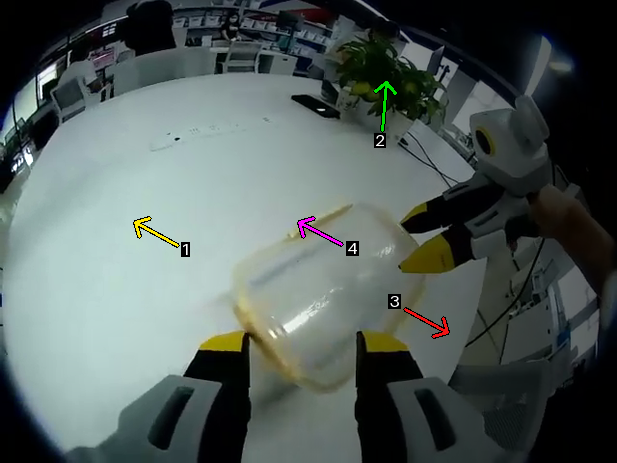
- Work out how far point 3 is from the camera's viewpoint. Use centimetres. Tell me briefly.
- From the lens, point 3 is about 23.2cm away.
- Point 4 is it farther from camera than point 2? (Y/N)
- N
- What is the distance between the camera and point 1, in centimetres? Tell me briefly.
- Measured from the camera, point 1 is 18.6cm away.
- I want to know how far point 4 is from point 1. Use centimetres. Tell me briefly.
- The straight-line distance between point 4 and point 1 is 21.5cm.
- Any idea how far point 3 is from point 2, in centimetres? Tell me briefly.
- Measured in 3D, the distance from point 3 to point 2 is 63.1cm.
